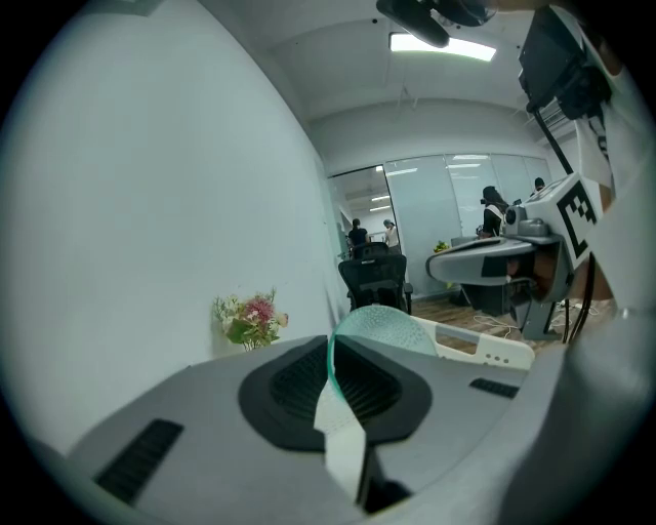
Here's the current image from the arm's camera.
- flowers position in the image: (247, 317)
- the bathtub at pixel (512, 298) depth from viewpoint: bathtub not found
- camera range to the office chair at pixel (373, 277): 117 centimetres
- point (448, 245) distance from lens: 217 centimetres
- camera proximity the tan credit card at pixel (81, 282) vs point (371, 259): not found
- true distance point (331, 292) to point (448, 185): 270 centimetres
